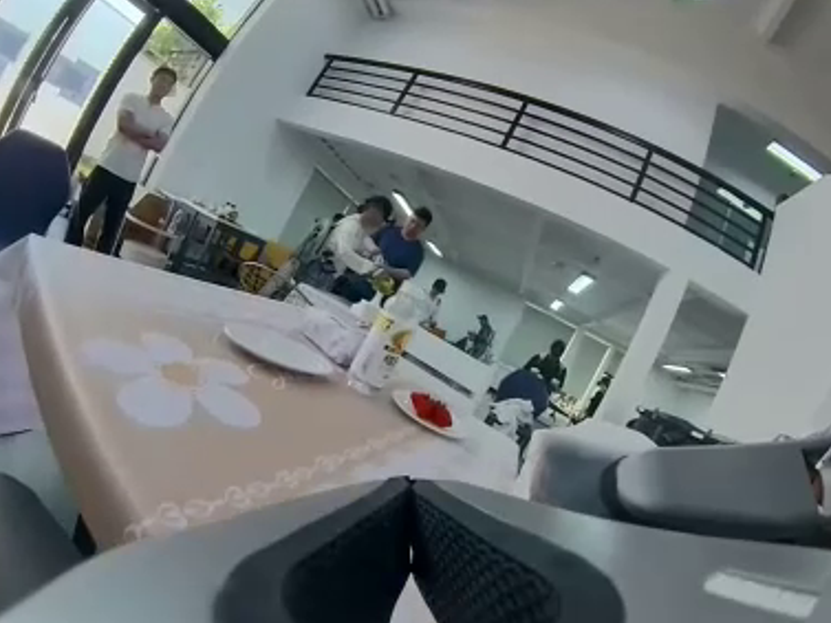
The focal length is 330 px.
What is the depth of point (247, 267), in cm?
342.1
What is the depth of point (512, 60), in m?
3.505
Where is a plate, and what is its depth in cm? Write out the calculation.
Position in the image: (287, 351)
Edges: (223, 330), (334, 367)
Size in the image = √((334 − 223)² + (367 − 330)²) = 117 px
Actual size ≈ 17.5 cm
Depth = focal length × actual size / size in the image = 330 × 17.5 / 117 = 49.4 cm
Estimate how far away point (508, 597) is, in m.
0.060
